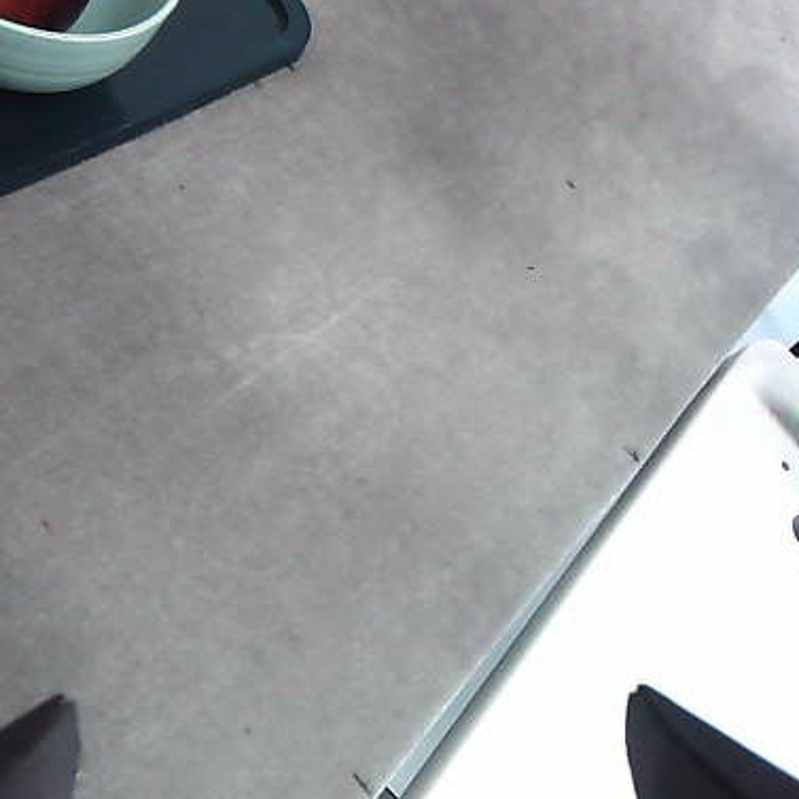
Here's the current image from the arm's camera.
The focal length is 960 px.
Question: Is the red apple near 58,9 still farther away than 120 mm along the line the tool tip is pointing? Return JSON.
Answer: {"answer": true}

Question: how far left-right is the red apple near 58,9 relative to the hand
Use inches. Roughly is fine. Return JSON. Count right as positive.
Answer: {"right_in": -4}

